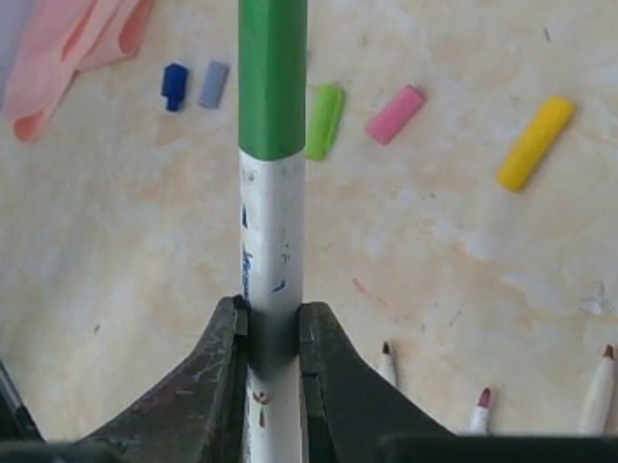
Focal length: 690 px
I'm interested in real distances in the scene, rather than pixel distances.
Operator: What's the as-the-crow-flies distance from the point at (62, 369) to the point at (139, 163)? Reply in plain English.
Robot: Looks like 16.2 centimeters.
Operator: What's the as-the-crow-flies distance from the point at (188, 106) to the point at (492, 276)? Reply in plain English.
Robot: Looks like 26.9 centimeters.
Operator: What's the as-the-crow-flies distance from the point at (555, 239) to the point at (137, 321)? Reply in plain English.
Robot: Looks like 28.4 centimeters.
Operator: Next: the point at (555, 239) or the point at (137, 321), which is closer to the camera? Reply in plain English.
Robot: It looks like the point at (555, 239) is nearer.
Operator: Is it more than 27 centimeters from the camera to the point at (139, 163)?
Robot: yep
